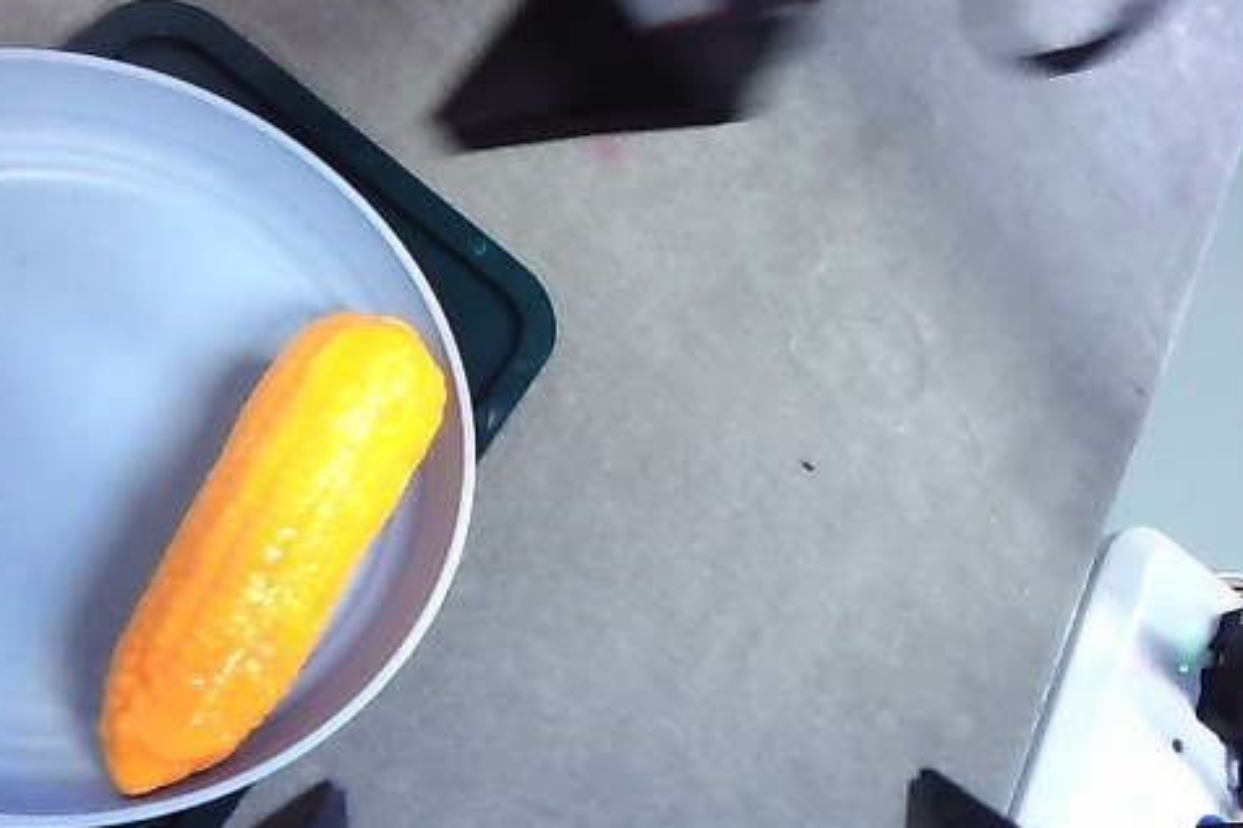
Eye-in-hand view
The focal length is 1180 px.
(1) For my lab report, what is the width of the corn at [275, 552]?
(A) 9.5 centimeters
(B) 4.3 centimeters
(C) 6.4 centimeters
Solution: B
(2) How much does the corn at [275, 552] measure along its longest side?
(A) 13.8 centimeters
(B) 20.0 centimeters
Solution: A
